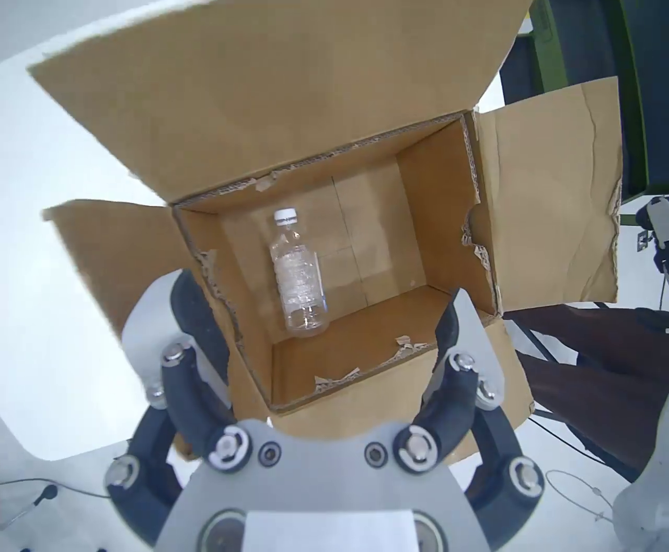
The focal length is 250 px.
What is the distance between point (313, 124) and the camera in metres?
0.191

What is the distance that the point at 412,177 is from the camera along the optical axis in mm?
370

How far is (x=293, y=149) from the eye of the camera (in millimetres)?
207

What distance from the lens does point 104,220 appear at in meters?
0.135

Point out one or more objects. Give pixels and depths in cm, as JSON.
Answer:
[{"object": "box", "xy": [443, 208], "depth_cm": 32.6}]

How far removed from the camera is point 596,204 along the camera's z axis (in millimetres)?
228

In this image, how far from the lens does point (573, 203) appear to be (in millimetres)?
235

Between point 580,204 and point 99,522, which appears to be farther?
point 99,522

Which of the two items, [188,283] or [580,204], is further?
[580,204]

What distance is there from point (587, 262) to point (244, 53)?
1.181 ft

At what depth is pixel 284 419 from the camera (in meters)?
0.263

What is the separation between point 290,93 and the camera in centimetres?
16.1

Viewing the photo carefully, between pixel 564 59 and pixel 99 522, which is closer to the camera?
pixel 564 59

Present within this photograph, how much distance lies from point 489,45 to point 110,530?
2.047 metres

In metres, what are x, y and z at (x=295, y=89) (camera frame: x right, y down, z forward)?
(-0.020, -0.124, 0.160)

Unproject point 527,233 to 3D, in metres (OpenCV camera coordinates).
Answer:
(0.217, -0.048, 0.259)

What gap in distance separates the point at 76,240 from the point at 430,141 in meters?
0.347

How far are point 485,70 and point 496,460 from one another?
11.20 inches
